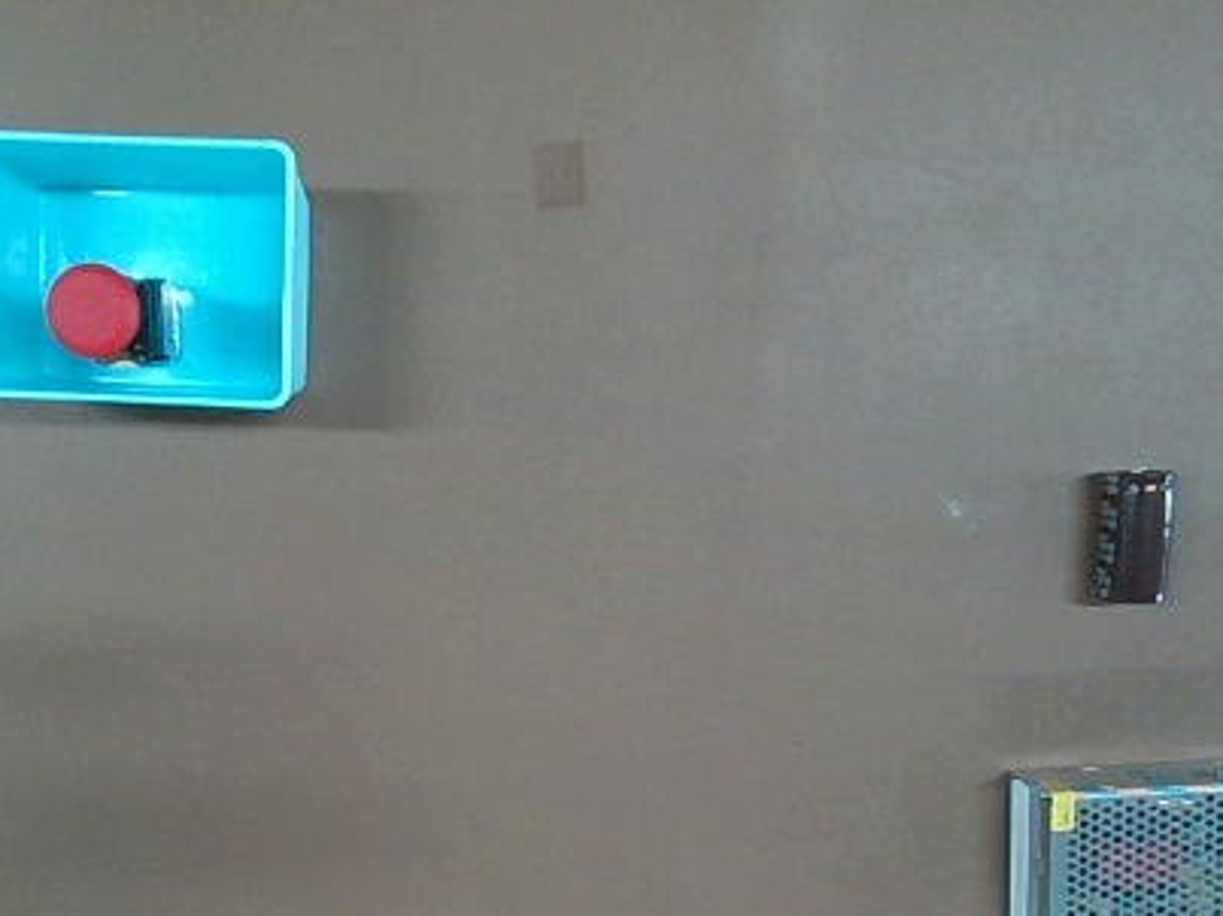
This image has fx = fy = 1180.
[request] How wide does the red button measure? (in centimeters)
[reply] around 3.9 centimeters
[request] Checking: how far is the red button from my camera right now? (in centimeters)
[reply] around 48.7 centimeters
